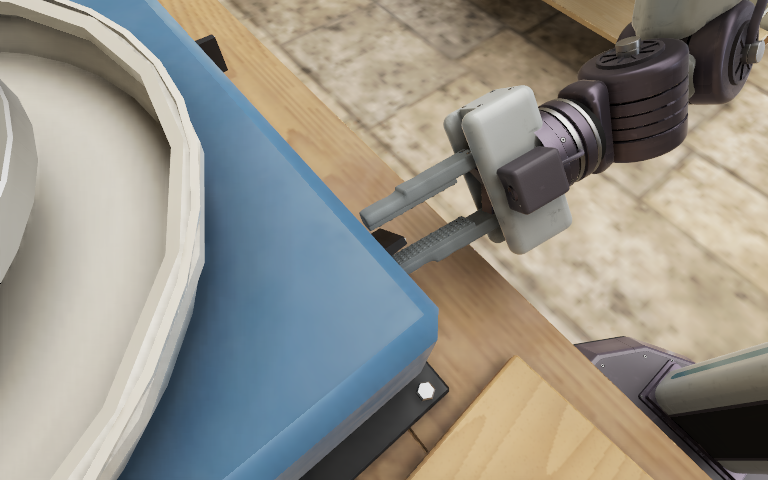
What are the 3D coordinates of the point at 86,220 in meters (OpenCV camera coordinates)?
(-0.164, -0.011, 0.219)

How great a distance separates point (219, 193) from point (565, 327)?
122.4cm

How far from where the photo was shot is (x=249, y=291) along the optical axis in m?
0.20

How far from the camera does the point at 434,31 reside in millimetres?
1917

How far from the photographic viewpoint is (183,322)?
0.18 meters

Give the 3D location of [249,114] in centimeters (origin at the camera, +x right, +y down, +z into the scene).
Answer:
(-8.9, -8.3, 26.5)

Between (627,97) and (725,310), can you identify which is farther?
(725,310)

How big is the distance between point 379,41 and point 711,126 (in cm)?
146.7

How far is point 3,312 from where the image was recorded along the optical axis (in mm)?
194

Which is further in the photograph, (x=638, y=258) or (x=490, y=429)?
(x=638, y=258)

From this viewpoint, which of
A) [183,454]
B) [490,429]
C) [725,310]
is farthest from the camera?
[725,310]

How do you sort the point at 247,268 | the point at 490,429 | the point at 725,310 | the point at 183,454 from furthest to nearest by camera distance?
the point at 725,310 > the point at 490,429 > the point at 247,268 > the point at 183,454

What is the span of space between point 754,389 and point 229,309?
0.84 metres

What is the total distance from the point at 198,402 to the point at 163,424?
0.62 inches

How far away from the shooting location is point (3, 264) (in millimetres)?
156

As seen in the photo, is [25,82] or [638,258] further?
[638,258]

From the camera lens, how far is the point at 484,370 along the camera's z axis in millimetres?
302

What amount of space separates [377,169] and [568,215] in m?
0.18

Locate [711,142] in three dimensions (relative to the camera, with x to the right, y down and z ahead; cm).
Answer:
(131.7, -39.2, 160.3)

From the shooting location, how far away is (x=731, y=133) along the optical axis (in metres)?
1.63

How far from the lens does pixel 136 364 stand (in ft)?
0.48

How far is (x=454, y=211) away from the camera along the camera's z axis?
1.42 meters

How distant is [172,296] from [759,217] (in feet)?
6.30
